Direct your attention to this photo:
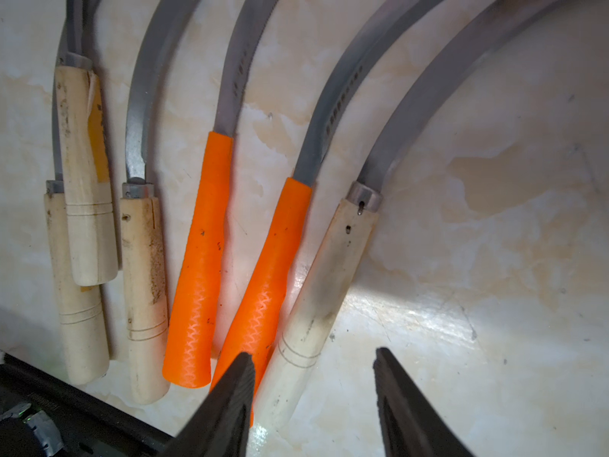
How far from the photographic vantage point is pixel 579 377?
119 mm

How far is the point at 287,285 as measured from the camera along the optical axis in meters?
0.157

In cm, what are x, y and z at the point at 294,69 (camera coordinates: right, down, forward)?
(-0.5, -8.0, 13.6)

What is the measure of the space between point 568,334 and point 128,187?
0.245 metres

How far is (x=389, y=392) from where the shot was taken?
8.3 centimetres

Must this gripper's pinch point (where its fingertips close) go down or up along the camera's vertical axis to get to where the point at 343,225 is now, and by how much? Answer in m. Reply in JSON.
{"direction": "up", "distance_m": 0.050}

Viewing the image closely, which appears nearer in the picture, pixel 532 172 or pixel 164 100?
pixel 532 172

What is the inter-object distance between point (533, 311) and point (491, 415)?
0.189 ft

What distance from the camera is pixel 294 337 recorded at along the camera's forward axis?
0.141 meters

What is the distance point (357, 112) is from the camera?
0.130m

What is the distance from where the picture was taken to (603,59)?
98mm

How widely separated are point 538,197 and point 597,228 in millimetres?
27

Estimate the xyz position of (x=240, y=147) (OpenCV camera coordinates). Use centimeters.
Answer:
(-3.7, -4.5, 15.2)

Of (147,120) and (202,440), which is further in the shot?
(147,120)

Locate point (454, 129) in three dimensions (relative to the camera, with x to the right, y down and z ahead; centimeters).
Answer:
(7.2, -4.4, 11.8)

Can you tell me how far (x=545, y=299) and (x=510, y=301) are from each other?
0.014 meters

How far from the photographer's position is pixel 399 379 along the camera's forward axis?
79mm

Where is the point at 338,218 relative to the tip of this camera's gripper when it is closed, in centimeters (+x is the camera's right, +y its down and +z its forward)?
(1.2, -5.3, 3.0)

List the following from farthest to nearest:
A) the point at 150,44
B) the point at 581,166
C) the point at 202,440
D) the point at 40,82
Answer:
the point at 40,82, the point at 150,44, the point at 581,166, the point at 202,440

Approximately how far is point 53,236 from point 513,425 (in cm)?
29.5

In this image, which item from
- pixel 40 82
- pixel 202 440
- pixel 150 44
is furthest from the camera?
pixel 40 82

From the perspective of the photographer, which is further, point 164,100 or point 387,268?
point 164,100

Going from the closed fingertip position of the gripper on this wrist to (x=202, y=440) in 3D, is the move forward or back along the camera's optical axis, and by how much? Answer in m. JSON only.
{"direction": "back", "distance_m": 0.034}

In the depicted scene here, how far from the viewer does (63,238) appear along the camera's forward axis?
179 millimetres

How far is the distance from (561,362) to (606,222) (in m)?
0.065

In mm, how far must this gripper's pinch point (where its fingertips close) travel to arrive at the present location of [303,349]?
45

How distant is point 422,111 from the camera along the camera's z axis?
121 mm
